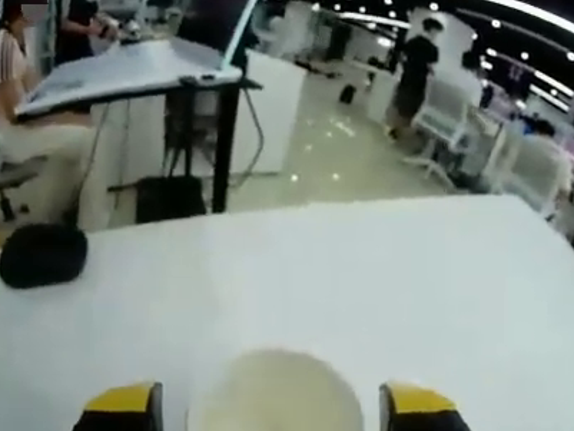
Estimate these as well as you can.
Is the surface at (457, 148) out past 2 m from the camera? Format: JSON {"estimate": true}
